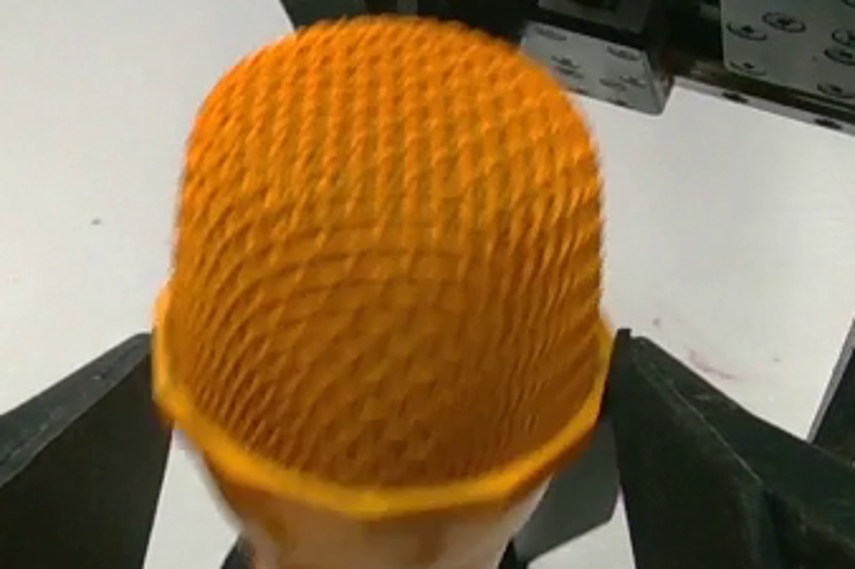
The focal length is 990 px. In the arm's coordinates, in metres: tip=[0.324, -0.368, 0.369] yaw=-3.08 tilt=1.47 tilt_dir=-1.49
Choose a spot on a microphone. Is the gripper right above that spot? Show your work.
Microphone: pixel (380, 335)
Going straight down, the gripper lands at: (391, 364)
Error right in the picture ~ 0.008 m
Error up in the picture ~ -0.022 m (measured in the arm's xy plane; from this camera angle, the point appears above the landing spot)
Picture right, in the arm's axes = (cos(yaw), sin(yaw)) = (cos(-3.08), sin(-3.08)) = (-0.998, -0.062)
Picture up, in the arm's axes = (-sin(yaw), cos(yaw)) = (0.062, -0.998)
Move = error right * picture right + error up * picture up = 0.008 * (-0.998, -0.062) + (-0.022) * (0.062, -0.998) = (-0.009, 0.021) m
Target = tip + move = (0.324, -0.368) + (-0.009, 0.021) = (0.315, -0.347) m
Distance to move = sqrt((-0.009)**2 + 0.021**2) = 0.023 m
Lined up (within 0.02 m)? 0.023 >= 0.02, so no
